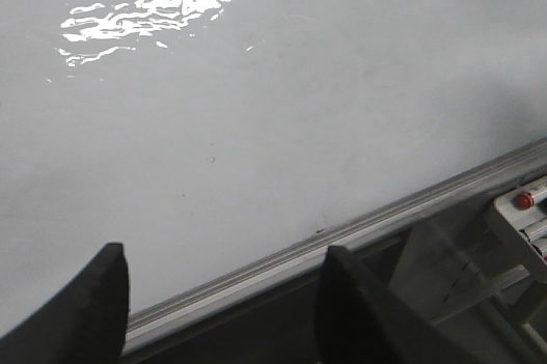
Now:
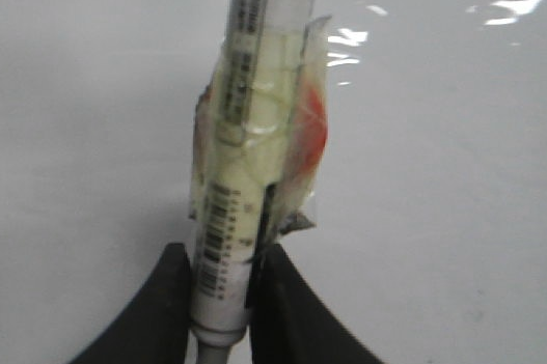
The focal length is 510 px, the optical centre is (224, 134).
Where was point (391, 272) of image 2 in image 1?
[152, 132]
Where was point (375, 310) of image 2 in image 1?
[145, 159]
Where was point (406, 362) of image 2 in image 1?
[172, 191]
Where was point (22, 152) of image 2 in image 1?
out of view
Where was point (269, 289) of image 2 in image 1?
on the gripper
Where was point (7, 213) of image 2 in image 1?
out of view
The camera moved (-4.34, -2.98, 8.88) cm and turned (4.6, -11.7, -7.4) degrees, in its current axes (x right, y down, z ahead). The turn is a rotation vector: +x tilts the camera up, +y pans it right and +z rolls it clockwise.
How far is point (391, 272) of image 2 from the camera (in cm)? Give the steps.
Match in image 1: (152, 132)
Lens distortion: small
Corrected for the turn = (152, 132) rotated by (-4.6, 11.7, 7.4) degrees = (255, 170)
Disparity in x = 255 - 391 = -136 px
Pixels from centre = 255 - 224 = 31 px
Depth = (focal length * move right - pixels from centre * move ahead) / disparity = (510 * (-4.34) - 31 * 8.88) / (-136) = (-2213.4 - 275.28) / (-136) = -2488.68 / (-136) = 18.3 cm
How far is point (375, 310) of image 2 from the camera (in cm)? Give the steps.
Match in image 1: (145, 159)
Lens distortion: small
Corrected for the turn = (145, 159) rotated by (-4.6, 11.7, 7.4) degrees = (244, 196)
Disparity in x = 244 - 375 = -131 px
Pixels from centre = 244 - 224 = 20 px
Depth = (focal length * move right - pixels from centre * move ahead) / disparity = (510 * (-4.34) - 20 * 8.88) / (-131) = (-2213.4 - 177.6) / (-131) = -2391 / (-131) = 18.3 cm
